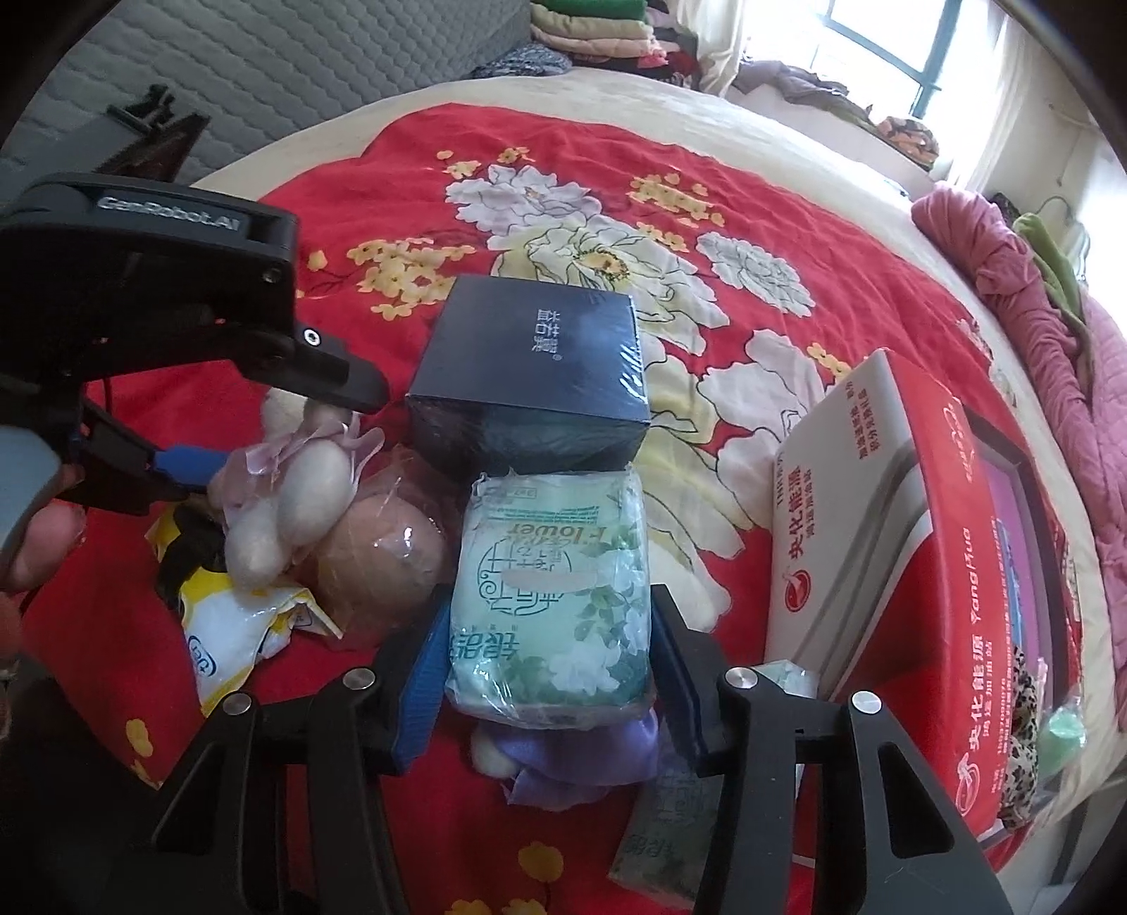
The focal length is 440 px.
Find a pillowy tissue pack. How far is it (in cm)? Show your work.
Location: (549, 608)
Opposite edges: (452, 602), (649, 598)
Size in the image = sqrt((649 - 452)**2 + (602 - 598)**2) = 197 px
True size ~ 5.1 cm
Distance from the camera = focal length * true size / size in the image = 440 * 5.1 / 197 = 11.4 cm
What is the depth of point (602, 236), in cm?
28.9
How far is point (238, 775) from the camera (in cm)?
4.3
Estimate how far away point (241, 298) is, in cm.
6.9
